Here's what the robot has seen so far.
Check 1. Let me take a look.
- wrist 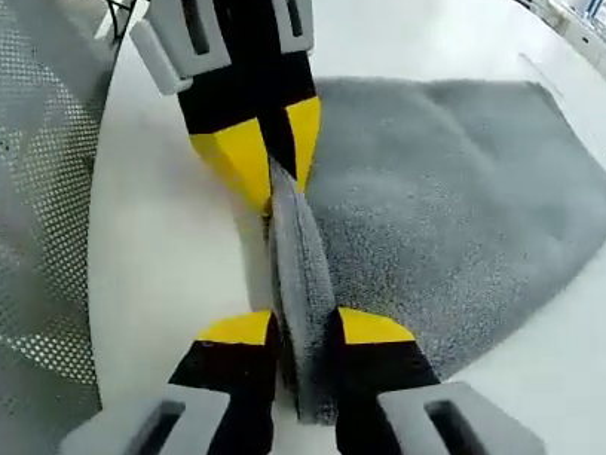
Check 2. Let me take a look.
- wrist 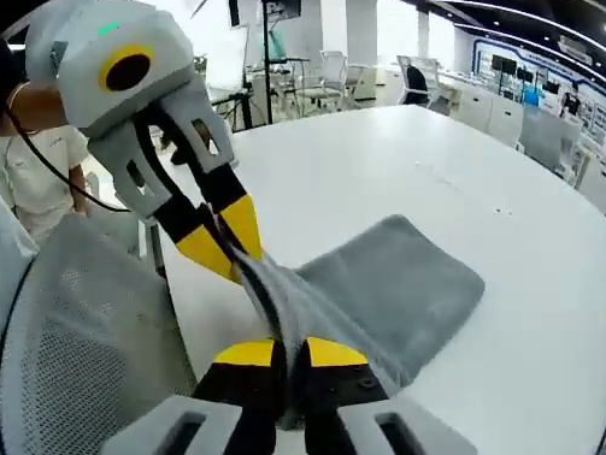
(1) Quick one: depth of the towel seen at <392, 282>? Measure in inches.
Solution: 12.1 inches, roughly.
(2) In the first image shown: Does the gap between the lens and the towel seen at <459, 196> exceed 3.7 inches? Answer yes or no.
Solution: Yes
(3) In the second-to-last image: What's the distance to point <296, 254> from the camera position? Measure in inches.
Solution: About 5.2 inches.
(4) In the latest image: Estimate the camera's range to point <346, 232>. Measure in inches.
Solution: 15.1 inches from the camera.
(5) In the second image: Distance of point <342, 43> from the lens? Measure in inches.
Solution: Depth: 136.7 inches.
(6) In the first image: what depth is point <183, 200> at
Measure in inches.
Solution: 5.9 inches, roughly.
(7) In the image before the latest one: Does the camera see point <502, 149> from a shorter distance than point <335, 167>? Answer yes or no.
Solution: No
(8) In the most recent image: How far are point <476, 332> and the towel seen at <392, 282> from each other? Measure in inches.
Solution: About 5.3 inches.
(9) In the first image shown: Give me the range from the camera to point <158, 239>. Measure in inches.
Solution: Roughly 5.4 inches.
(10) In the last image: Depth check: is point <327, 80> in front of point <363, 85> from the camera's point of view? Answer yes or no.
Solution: Yes
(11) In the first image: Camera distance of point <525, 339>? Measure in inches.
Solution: Point <525, 339> sits about 5.5 inches away.
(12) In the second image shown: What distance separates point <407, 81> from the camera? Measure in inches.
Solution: Point <407, 81> sits about 82.1 inches away.
